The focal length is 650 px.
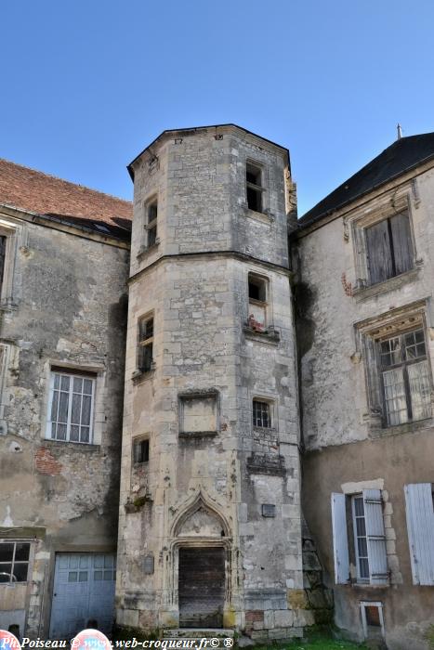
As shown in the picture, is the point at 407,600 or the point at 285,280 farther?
the point at 285,280

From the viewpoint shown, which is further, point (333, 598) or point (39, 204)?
point (39, 204)

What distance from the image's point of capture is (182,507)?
11.1 metres

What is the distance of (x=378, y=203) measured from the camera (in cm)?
1269

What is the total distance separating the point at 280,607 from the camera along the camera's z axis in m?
10.8

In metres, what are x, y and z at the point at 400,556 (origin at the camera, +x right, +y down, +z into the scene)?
(2.97, 3.76, 10.58)

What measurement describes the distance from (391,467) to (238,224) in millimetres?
5531

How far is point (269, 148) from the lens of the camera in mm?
14477

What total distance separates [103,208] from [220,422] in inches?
308

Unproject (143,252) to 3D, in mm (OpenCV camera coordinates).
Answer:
(-1551, -1542, 13766)

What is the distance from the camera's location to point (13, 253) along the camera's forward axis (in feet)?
42.6

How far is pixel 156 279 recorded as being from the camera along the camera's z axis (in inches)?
515

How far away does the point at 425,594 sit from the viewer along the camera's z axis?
1007cm

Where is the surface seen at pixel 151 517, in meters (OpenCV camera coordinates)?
(-1.14, 3.33, 11.24)

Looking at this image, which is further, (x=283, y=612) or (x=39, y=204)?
(x=39, y=204)

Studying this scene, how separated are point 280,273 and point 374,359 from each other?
268cm

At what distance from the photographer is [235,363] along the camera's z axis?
1188 cm

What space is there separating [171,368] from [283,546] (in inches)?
146

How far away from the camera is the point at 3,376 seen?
39.6 feet

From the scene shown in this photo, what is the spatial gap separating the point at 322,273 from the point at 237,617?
6.83 meters

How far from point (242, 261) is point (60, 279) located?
3791mm
